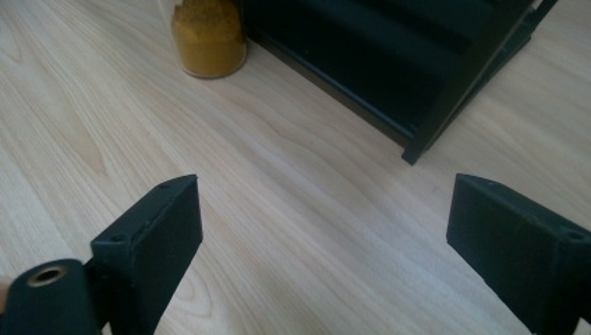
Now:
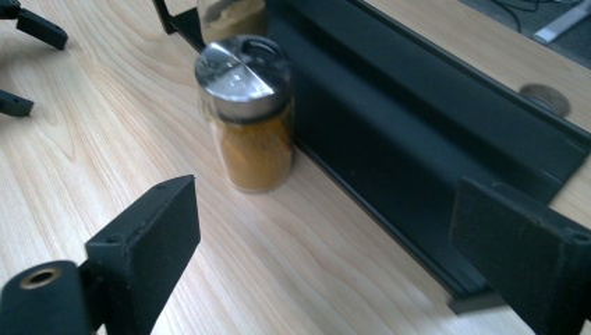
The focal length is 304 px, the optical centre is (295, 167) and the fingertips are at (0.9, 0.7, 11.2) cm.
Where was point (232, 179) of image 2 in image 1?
[187, 67]
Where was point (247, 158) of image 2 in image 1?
[198, 35]
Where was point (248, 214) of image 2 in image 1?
[205, 96]
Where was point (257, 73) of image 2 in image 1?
out of view
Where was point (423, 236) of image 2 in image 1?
[379, 101]
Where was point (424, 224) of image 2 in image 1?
[378, 90]
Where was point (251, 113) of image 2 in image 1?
out of view
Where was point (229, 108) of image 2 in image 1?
out of view
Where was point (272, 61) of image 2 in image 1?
out of view
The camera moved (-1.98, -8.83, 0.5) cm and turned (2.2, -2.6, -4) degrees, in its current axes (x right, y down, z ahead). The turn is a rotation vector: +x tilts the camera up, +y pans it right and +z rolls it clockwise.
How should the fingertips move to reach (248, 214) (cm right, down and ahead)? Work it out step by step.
In image 1: (205, 96)
Lens distortion: small
Without the rotation = (205, 96) rotated by (-2.2, 2.6, 4) degrees = (225, 103)
Parallax in y = 103 - 214 = -111 px
Pixels from centre = 103 - 167 = -64 px
Depth = (focal length * move down - pixels from centre * move ahead) / parallax = (304 * (-8.83) - (-64) * 0.5) / (-111) = (-2684.32 - (-32)) / (-111) = -2652.32 / (-111) = 23.9 cm
Right of the camera = (x - centre x) * depth / focal length = (248 - 295) * 23.9 / 304 = -3.7 cm
Down from the camera = (y - centre y) * depth / focal length = (214 - 167) * 23.9 / 304 = 3.7 cm
From the fingertips = (right, down, depth) - fingertips = (-3.7, 3.7, 23.9) - (0.9, 0.7, 11.2) = (-4.6, 3.0, 12.7) cm
Would the fingertips close on that exact spot? no
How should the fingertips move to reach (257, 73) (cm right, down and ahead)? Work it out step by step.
In image 1: out of view, so can't triangulate
Depth by eye ≈ 17.1 cm
Right of the camera = (x - centre x) * depth / focal length = (257 - 295) * 17.1 / 304 = -2.1 cm
Down from the camera = (y - centre y) * depth / focal length = (73 - 167) * 17.1 / 304 = -5.3 cm
From the fingertips = (right, down, depth) - fingertips = (-2.1, -5.3, 17.1) - (0.9, 0.7, 11.2) = (-3.0, -6.0, 5.9) cm
Would the fingertips close on that exact spot? no
